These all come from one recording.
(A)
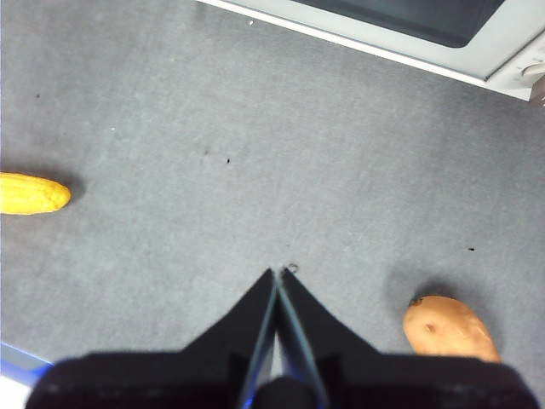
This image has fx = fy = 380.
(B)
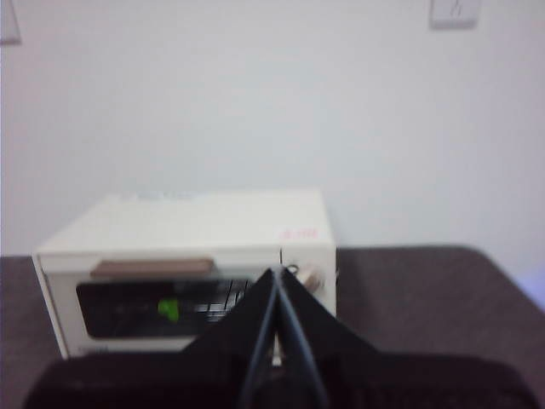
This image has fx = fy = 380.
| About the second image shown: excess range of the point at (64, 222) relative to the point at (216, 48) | 125 millimetres |
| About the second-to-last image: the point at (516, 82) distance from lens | 309 millimetres |
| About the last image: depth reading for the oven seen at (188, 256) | 452 millimetres |
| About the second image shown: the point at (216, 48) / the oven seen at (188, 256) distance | 455 millimetres |
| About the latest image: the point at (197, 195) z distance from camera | 627 millimetres |
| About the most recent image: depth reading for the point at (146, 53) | 735 millimetres |
